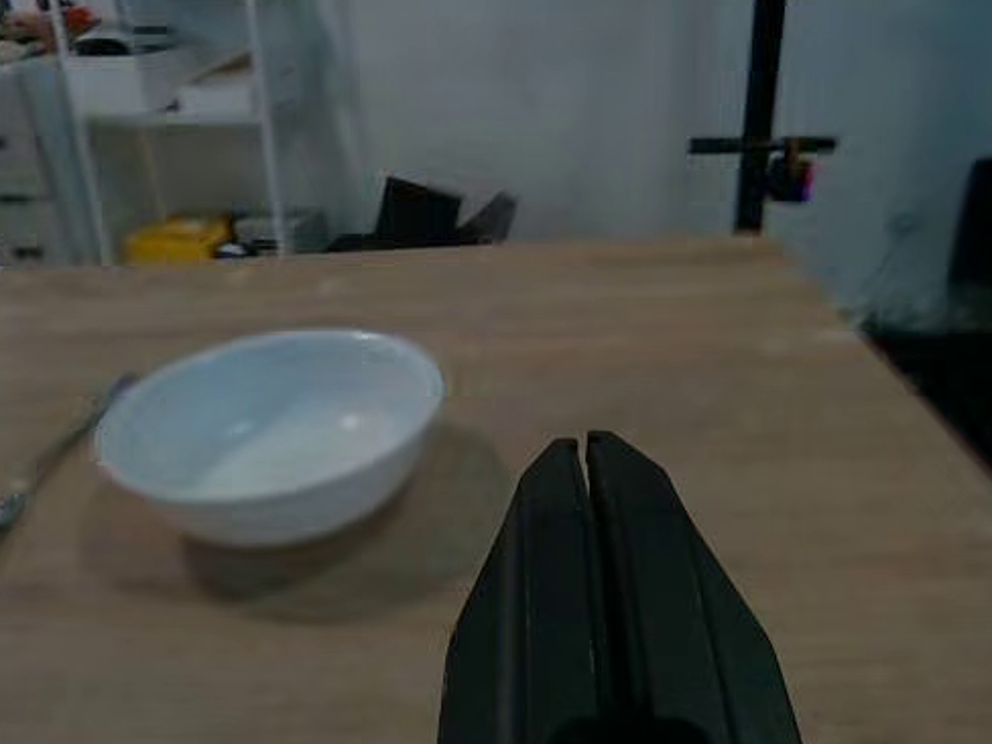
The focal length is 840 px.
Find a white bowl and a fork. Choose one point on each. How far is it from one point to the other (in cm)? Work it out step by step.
White bowl: pixel (271, 431), depth ≈ 41.7 cm
Fork: pixel (15, 497), depth ≈ 40.1 cm
Difference across the image ≈ 12.3 cm
Depth difference = 41.7 - 40.1 = 1.6 cm
Distance = √(difference across the image² + depth difference²) = √(12.3² + 1.6²) = 12.4 cm
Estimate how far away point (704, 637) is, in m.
0.072
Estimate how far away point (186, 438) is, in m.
0.397
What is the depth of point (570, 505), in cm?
8.7
